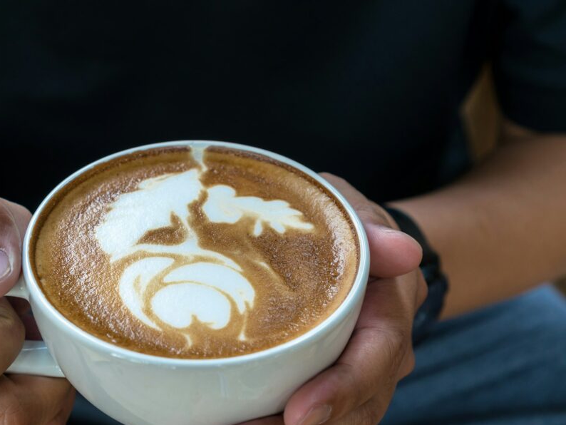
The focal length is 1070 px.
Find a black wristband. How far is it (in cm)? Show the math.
Pixel: (429, 275)
Endpoints: (403, 211), (425, 334)
Size in pixels = √((425 − 403)² + (334 − 211)²) = 125 px
Actual size ≈ 5.3 cm
Distance from the camera = focal length × actual size ÷ size in pixels = 1070 × 5.3 ÷ 125 = 45.4 cm
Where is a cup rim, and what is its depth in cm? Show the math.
Pixel: (200, 362)
Endpoints: (25, 277), (366, 266)
Size in pixels = √((366 − 25)² + (277 − 266)²) = 341 px
Actual size ≈ 10.6 cm
Distance from the camera = focal length × actual size ÷ size in pixels = 1070 × 10.6 ÷ 341 = 33.3 cm
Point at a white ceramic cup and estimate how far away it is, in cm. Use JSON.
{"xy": [178, 380], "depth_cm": 31.9}
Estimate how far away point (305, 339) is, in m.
0.324
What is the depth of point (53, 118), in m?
0.526
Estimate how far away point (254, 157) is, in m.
0.400
